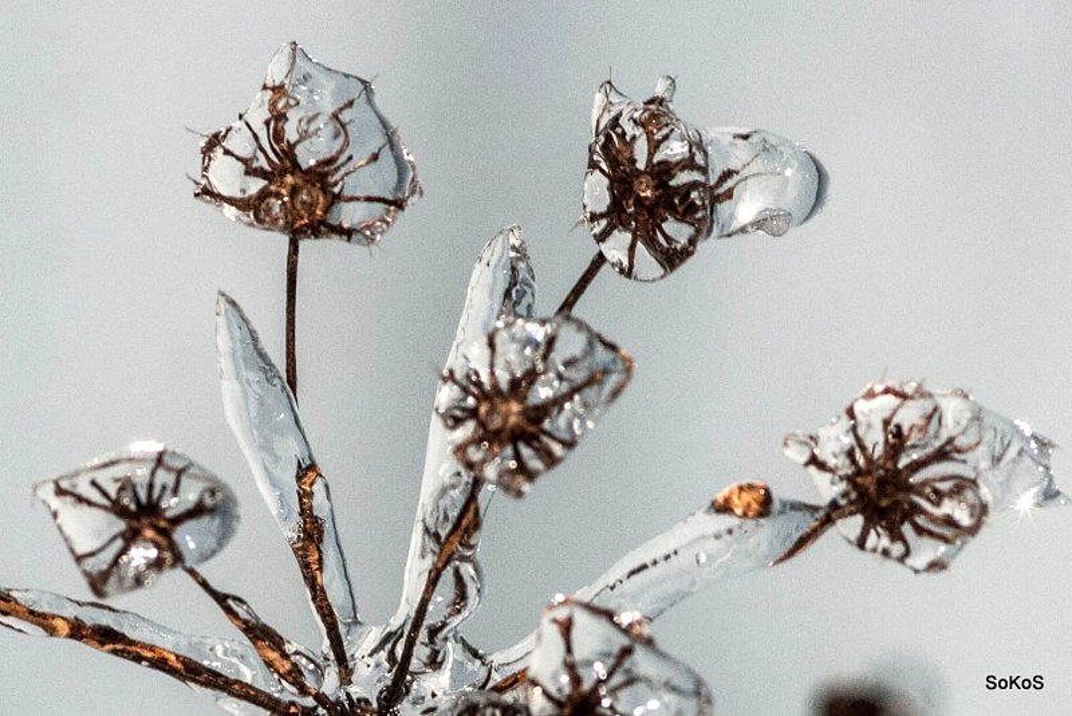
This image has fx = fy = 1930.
How long is the brown stem located at [315, 567] please? I make the brown stem located at [315, 567] about 10 mm.
what's the real distance the frozen bud located at [310, 156] to the ice coating located at [456, 482] Just about 16 mm.
How much distance separates the camera from the ice coating located at [456, 482]? 89 mm or so.
I'm curious how wide the brown stem located at [315, 567] is. Roughly 1 mm.
real length of the ice coating located at [456, 482]? Maybe 20 mm.
Width of the ice coating located at [456, 482] please. That'd be about 3 mm.
